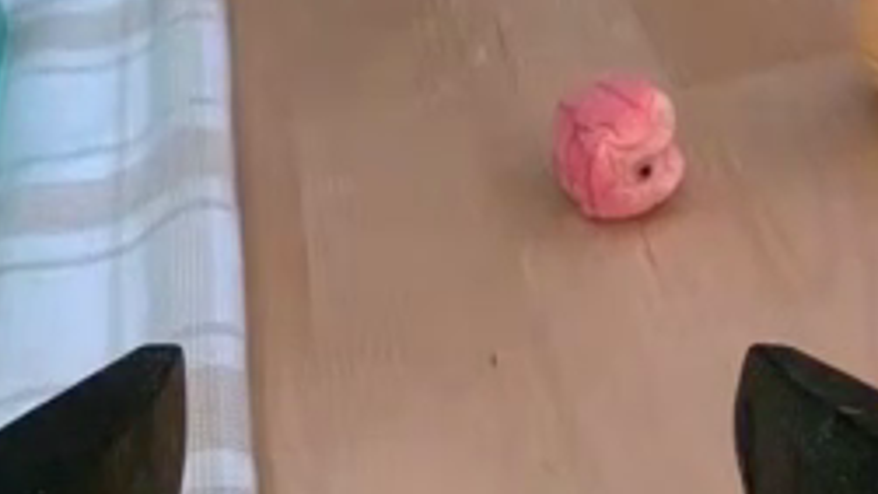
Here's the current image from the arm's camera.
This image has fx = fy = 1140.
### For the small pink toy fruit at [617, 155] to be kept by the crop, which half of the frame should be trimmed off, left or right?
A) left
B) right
A) left

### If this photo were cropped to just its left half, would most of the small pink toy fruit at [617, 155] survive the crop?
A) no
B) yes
A) no

